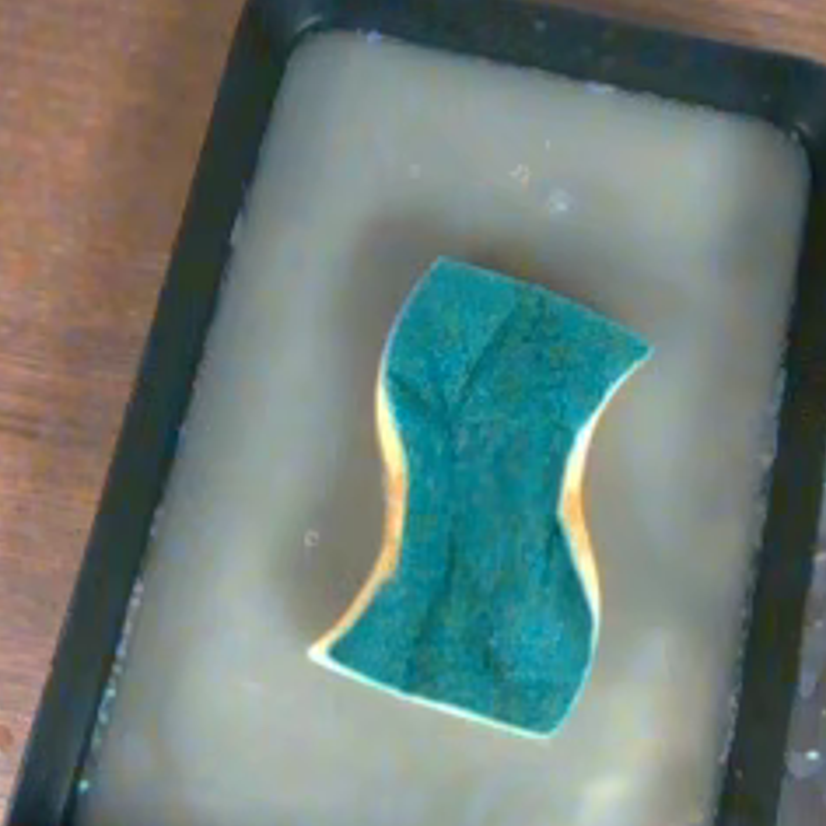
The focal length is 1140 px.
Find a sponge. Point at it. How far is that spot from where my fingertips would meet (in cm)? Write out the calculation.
Where the fingertips would meet: pixel (542, 653), depth ≈ 9.5 cm
Sponge: pixel (467, 628), depth ≈ 28.3 cm
Ahead = object depth − fingertip depth = 28.3 − 9.5 = 18.8 cm
Right of the fingertips ≈ -2.1 cm
Down from the fingertips ≈ 6.0 cm
Total distance = √(ahead² + right² + down²) = √(18.8² + (-2.1)² + 6.0²) = 19.8 cm
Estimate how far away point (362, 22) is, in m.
0.365
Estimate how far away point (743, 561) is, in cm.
33.8
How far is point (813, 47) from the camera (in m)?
0.390
